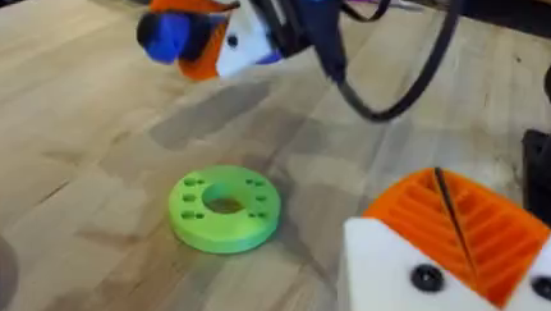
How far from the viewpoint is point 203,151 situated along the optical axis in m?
0.461

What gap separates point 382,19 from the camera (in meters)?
0.817

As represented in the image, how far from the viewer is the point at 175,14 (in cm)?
38.8

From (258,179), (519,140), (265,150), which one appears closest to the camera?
(258,179)

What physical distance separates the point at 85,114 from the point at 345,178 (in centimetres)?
27.0

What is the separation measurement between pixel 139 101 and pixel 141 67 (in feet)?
0.258

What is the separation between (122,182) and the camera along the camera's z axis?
1.364 ft

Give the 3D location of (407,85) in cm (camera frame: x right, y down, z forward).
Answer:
(17.9, -9.6, 62.0)

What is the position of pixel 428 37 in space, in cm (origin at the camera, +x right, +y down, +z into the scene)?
(25.9, -19.9, 77.0)

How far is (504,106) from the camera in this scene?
1.973 feet

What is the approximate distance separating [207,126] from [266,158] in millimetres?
78

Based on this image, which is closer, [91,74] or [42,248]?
[42,248]

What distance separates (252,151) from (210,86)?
5.25 inches

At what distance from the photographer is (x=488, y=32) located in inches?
32.57

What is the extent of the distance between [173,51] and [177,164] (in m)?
0.106

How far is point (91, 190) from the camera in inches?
15.95

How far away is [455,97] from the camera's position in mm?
608

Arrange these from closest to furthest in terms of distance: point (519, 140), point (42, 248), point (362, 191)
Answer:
1. point (42, 248)
2. point (362, 191)
3. point (519, 140)

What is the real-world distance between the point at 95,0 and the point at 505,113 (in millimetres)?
612

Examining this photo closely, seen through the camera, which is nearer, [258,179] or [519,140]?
[258,179]

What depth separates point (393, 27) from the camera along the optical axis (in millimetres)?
788

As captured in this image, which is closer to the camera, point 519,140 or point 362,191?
point 362,191

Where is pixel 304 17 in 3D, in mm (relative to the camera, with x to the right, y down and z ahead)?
(14, -64, 219)
